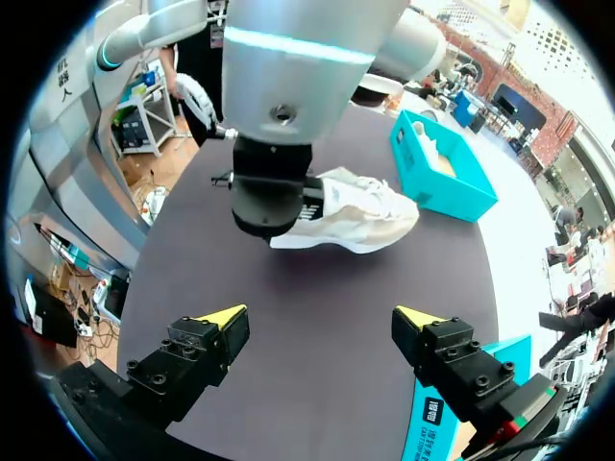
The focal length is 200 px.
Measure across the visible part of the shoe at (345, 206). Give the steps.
Real size: about 12.5 cm
Edge pixels: (343, 246), (347, 170)
Size in the image = sqrt((347 - 343)^2 + (246 - 170)^2) = 76 px
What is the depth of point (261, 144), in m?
0.15
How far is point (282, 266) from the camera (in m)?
0.39
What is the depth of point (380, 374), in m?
0.31
